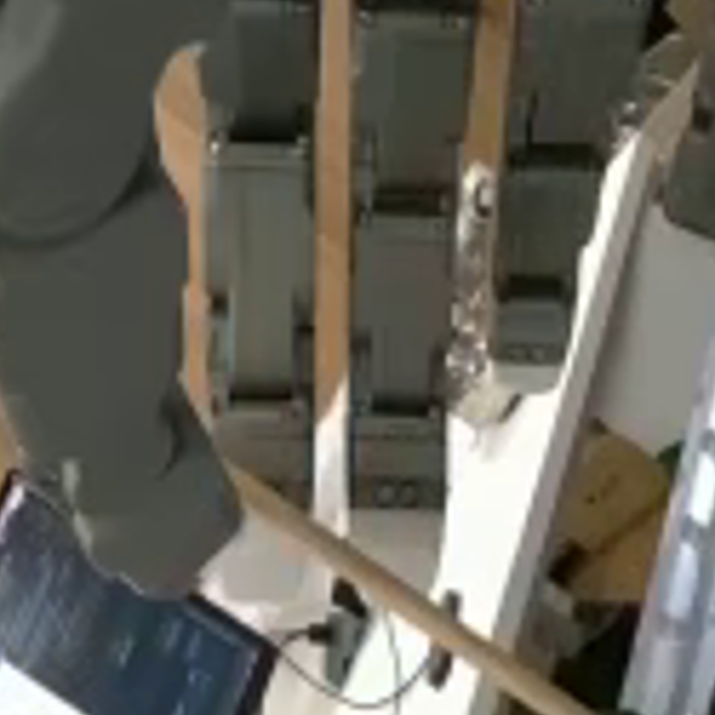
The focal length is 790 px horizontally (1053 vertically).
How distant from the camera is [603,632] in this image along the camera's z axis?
2.998ft

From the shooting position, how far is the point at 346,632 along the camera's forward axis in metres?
0.891

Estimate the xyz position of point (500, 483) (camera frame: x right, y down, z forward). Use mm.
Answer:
(118, 79, 641)

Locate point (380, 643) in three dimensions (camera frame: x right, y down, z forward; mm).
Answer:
(23, 217, 774)

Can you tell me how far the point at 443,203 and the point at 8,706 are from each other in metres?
0.785

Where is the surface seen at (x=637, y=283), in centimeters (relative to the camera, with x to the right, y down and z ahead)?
(23.5, -4.6, 65.8)

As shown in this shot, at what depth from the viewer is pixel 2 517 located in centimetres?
83.6

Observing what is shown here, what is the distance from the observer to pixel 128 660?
2.652 ft

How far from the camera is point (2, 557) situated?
826 millimetres

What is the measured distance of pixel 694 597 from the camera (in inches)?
9.09

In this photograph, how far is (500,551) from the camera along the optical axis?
577mm

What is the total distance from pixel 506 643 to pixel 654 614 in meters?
0.300

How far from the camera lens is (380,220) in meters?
0.167

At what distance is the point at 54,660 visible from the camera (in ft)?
2.638

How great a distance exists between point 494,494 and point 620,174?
23.3 cm
